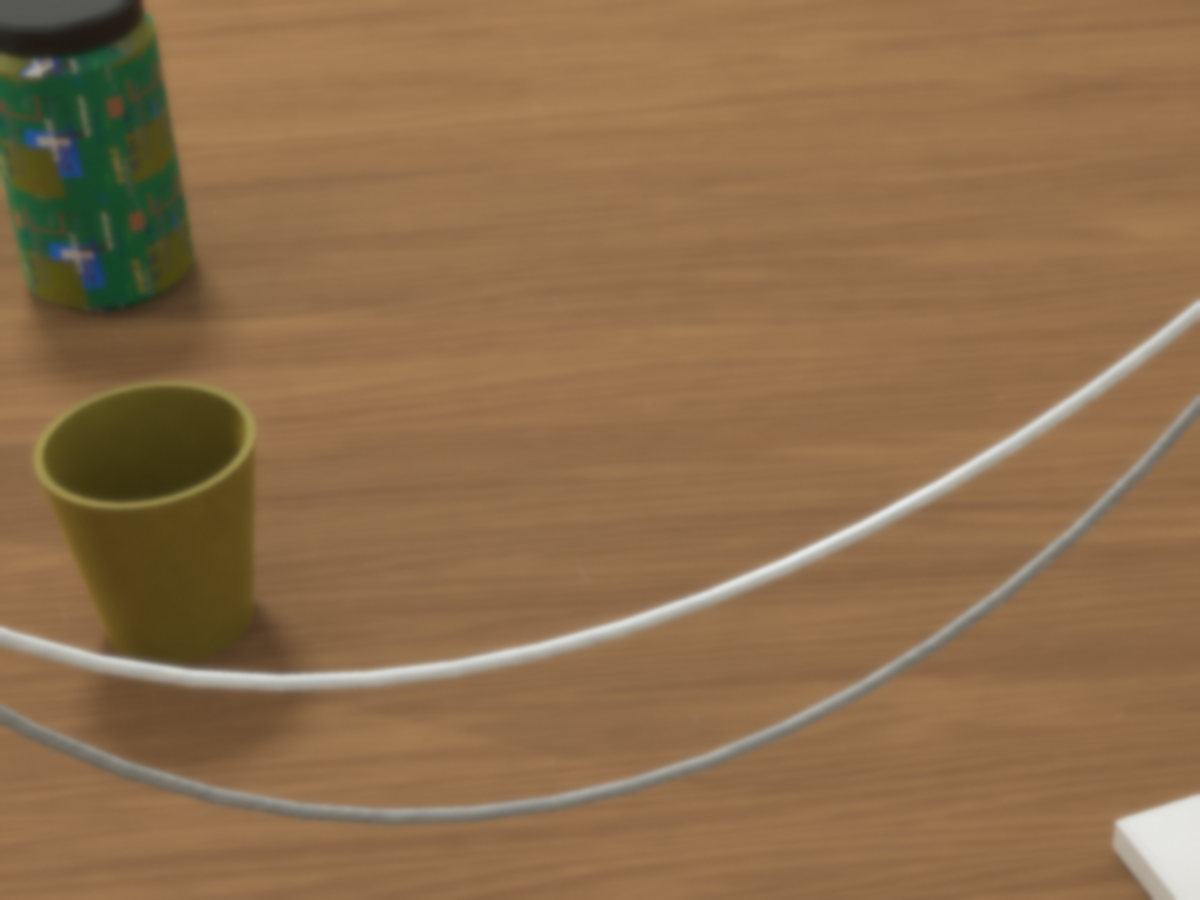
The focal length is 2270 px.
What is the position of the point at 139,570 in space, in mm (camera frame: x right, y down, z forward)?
(-156, 41, 770)

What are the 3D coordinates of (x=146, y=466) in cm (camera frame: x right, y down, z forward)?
(-16.4, 0.6, 82.1)

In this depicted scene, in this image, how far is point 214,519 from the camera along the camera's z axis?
768 mm

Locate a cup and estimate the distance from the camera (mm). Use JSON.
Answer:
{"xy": [166, 548], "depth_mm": 764}

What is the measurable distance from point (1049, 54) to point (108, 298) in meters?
0.50

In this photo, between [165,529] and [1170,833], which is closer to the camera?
[1170,833]

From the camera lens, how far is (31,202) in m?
0.97

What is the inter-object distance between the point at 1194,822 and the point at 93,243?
0.53 m

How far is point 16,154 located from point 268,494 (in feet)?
0.65

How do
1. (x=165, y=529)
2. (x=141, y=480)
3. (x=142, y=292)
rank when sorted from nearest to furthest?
(x=165, y=529), (x=141, y=480), (x=142, y=292)

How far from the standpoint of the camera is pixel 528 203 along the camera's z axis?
1066 mm

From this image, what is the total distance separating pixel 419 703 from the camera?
78.0cm

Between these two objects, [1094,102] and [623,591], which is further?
[1094,102]

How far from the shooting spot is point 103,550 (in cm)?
76.6

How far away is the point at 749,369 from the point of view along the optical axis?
941 millimetres

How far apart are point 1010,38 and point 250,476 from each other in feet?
1.87

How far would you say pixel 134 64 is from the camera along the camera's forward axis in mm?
948

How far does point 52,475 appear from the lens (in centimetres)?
78.3
